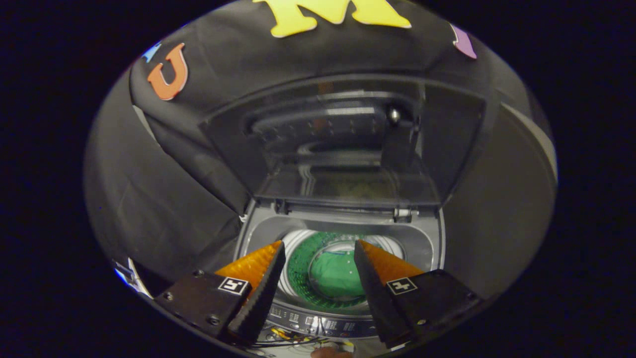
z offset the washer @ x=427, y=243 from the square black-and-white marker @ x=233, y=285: 156 millimeters
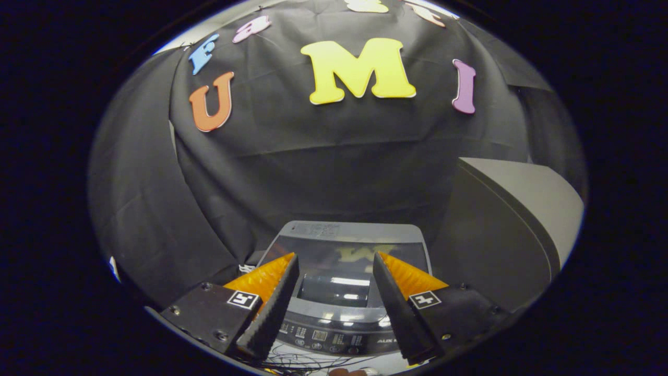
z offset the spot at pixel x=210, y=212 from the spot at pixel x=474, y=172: 577 millimeters
